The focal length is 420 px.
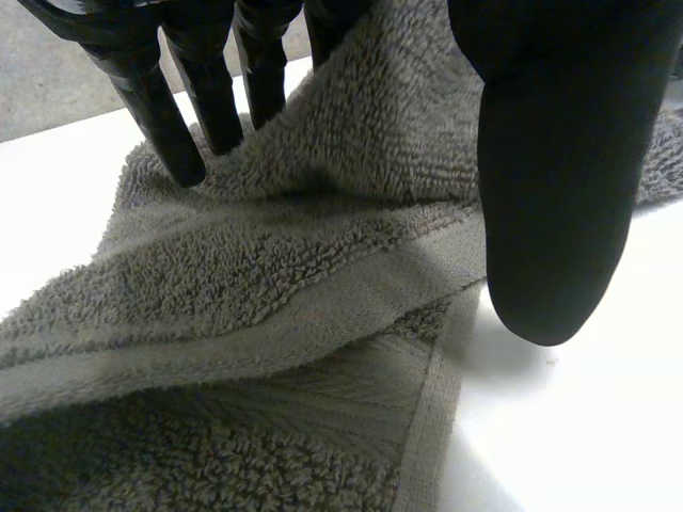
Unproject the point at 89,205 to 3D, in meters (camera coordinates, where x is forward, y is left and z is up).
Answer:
(0.372, 0.227, 0.049)

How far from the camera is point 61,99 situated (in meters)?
0.52

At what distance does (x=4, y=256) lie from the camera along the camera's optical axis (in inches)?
12.93

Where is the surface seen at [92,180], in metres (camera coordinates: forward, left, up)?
(0.405, 0.244, 0.077)

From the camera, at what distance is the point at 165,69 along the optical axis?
562 millimetres

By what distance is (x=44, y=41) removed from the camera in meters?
0.49

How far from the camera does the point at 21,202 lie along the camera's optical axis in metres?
0.39

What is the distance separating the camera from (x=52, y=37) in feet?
1.62

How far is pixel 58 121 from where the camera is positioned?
0.53 metres

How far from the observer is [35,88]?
1.656 ft

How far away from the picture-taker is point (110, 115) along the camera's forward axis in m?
0.54
